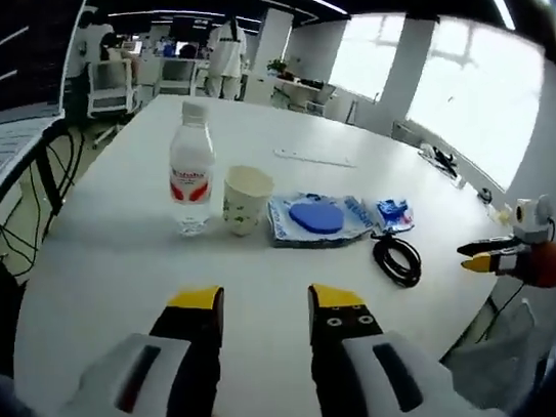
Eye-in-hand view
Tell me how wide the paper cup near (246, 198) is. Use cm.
5.6 cm
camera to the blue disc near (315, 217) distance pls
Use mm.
367 mm
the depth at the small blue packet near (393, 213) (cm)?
43.5 cm
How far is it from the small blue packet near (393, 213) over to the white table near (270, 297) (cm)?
35.6 cm
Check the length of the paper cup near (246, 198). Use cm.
10.0 cm
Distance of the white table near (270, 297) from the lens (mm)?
238 mm
